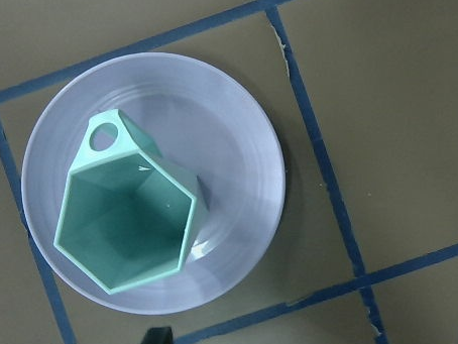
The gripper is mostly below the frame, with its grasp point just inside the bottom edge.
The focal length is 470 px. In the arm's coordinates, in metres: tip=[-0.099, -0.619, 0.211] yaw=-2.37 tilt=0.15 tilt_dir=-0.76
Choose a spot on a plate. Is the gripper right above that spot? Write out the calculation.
Plate: at (208, 125)
Where the gripper would land: (297, 247)
Offset right in the picture ≈ -0.069 m
Offset up in the picture ≈ 0.100 m
Picture right, in the arm's axes = (cos(yaw), sin(yaw)) = (cos(-2.37), sin(-2.37)) = (-0.717, -0.697)
Picture up, in the arm's axes = (-sin(yaw), cos(yaw)) = (0.697, -0.717)
Move = offset right * picture right + offset up * picture up = -0.069 * (-0.717, -0.697) + 0.100 * (0.697, -0.717) = (0.119, -0.024) m
Target = tip + move = (-0.099, -0.619) + (0.119, -0.024) = (0.020, -0.643) m
Length of the move = sqrt(0.119^2 + (-0.024)^2) = 0.121 m
Lined up (within 0.02 m)? 0.121 >= 0.02, so no
